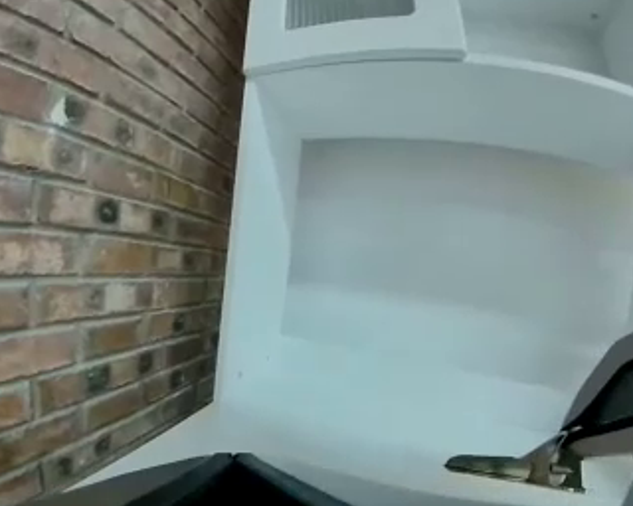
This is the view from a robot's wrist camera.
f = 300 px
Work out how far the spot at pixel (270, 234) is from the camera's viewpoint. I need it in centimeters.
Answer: 51.9 centimeters
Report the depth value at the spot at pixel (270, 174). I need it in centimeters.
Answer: 49.7 centimeters
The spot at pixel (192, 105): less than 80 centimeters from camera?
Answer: Yes
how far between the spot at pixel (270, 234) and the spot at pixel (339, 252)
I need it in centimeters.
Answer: 19.7 centimeters
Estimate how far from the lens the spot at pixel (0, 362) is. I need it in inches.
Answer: 7.1 inches
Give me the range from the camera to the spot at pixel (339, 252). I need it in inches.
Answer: 26.2 inches
